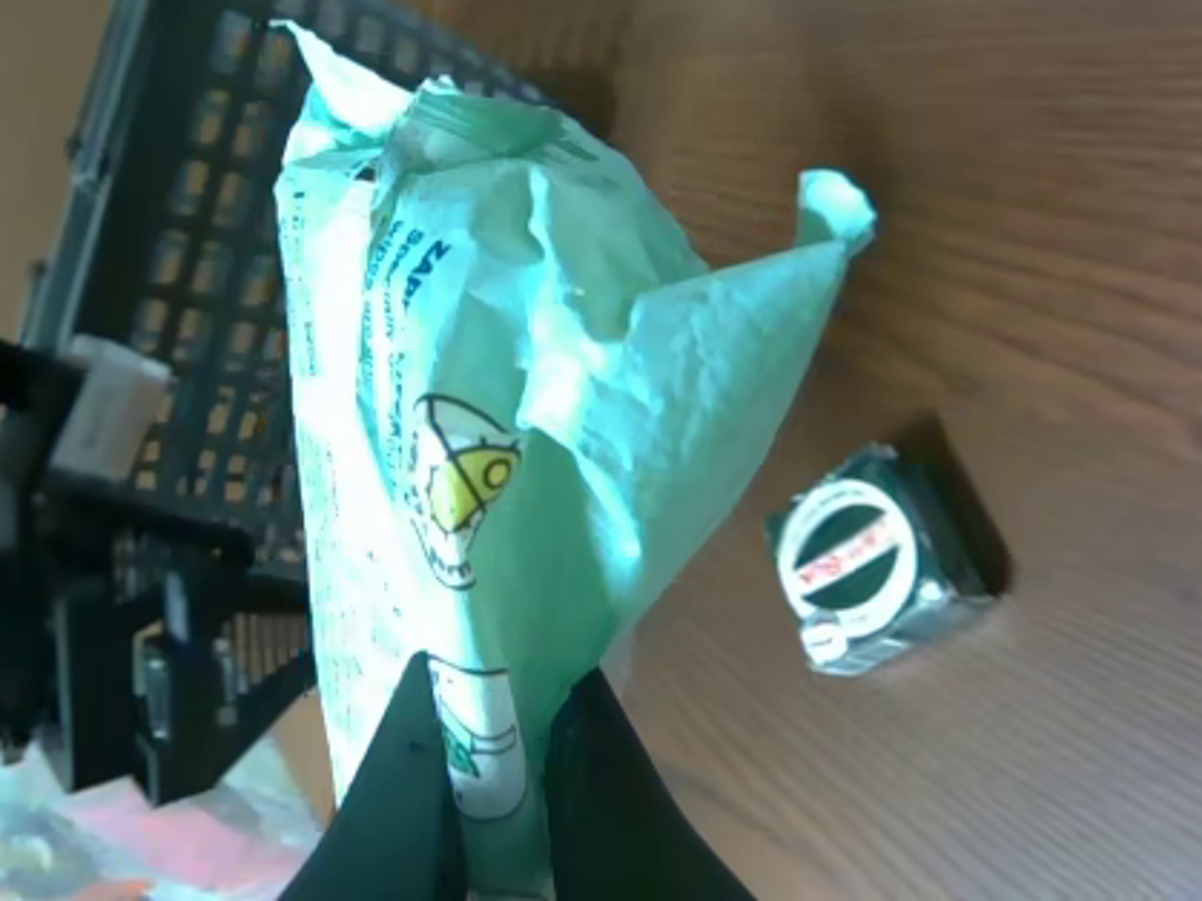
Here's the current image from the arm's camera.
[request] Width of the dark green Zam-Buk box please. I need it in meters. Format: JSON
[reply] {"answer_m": 0.073}
